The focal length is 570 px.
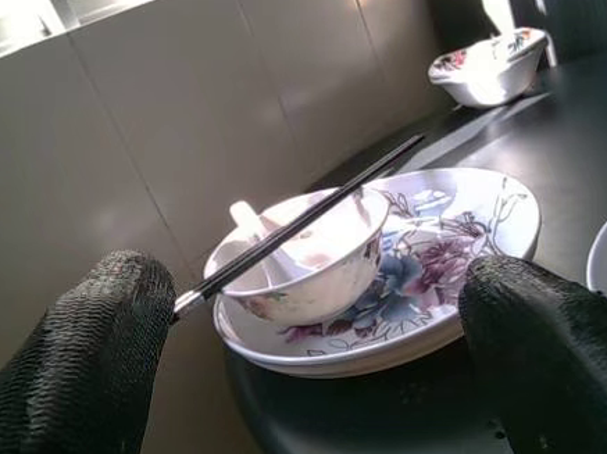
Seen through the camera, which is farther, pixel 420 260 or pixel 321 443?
pixel 420 260

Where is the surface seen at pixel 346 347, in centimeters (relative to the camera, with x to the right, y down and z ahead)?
(2.5, 7.1, 33.4)

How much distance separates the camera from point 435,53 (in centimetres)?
83.4

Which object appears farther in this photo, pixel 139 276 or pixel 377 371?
pixel 377 371

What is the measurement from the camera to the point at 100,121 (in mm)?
472

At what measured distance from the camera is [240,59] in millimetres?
585

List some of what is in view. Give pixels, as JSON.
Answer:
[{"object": "small bowl", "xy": [300, 268]}]

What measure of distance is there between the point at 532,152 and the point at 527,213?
0.183 metres

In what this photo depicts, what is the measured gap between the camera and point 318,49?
0.672 m

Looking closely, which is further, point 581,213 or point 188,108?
point 188,108

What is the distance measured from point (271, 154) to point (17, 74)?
27.0 centimetres

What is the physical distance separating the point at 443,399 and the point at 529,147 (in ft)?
1.002

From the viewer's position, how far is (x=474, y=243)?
1.227ft

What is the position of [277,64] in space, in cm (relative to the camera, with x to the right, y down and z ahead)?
(-3.0, -18.0, 62.3)

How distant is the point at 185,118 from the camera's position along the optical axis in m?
0.535

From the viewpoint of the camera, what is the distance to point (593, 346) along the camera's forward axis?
0.068 m

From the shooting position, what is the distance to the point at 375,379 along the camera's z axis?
0.308 meters

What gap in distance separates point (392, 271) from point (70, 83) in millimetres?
300
